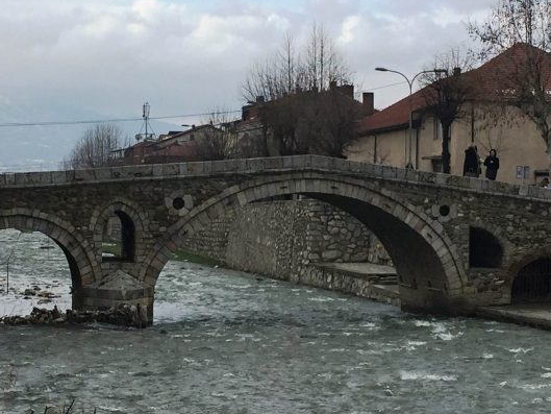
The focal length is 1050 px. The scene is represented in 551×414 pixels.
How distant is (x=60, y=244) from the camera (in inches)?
990

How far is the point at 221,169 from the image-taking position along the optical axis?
25996mm

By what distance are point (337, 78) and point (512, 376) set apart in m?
31.8

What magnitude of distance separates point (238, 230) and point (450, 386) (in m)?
28.3

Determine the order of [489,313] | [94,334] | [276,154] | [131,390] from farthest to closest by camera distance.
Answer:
1. [276,154]
2. [489,313]
3. [94,334]
4. [131,390]

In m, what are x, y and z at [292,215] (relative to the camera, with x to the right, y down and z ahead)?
(0.62, 0.31, 39.06)

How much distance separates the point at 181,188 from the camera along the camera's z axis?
25.8 m

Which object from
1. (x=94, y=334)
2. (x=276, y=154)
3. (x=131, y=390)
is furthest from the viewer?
(x=276, y=154)

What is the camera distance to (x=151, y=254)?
25.6 metres

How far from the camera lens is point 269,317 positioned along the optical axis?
27.4m

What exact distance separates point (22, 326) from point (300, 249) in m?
15.7

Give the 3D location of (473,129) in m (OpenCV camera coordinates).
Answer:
(7.25, -2.82, 38.59)

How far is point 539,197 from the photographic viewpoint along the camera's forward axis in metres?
28.0

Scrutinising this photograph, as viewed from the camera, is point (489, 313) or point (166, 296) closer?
point (489, 313)

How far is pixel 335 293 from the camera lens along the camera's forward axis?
34323 millimetres

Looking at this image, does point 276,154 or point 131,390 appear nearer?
point 131,390

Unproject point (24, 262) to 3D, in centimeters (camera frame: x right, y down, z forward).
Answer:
(-1041, 229, 4369)

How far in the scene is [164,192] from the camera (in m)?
25.7

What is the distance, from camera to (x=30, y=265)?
4207cm

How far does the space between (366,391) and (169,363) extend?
4.26 m

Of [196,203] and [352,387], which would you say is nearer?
[352,387]

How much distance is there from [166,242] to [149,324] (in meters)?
2.08

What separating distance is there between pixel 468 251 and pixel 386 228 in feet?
8.45
